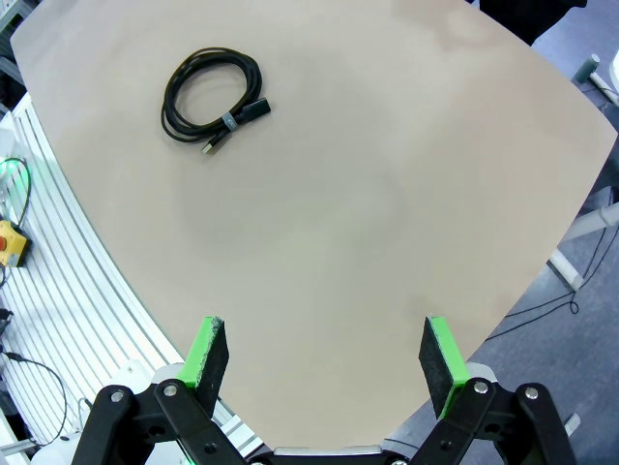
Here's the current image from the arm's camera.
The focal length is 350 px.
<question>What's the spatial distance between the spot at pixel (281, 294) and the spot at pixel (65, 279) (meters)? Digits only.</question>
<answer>0.498</answer>
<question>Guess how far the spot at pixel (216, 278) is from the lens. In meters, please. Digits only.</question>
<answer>0.371</answer>
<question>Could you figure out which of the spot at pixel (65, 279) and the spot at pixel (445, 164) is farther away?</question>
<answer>spot at pixel (65, 279)</answer>
